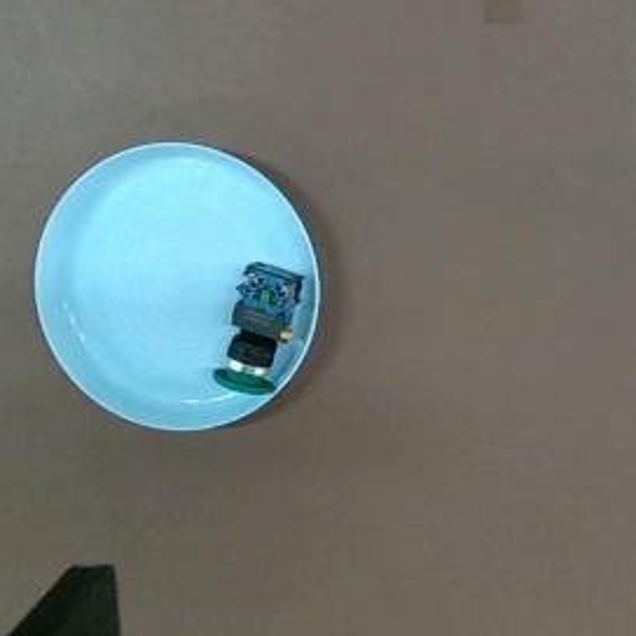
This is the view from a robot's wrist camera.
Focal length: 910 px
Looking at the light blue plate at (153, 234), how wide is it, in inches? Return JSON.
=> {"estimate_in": 7.2}
